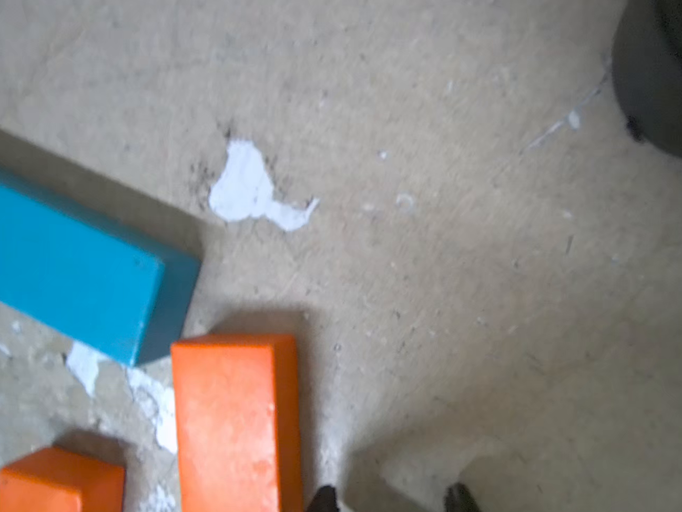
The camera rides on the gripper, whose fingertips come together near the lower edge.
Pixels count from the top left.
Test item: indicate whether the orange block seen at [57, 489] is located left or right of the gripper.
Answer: left
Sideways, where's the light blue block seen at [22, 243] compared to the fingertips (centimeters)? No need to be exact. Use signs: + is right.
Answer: -10
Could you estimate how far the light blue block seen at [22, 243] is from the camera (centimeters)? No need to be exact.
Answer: 9
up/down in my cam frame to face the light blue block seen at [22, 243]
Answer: up
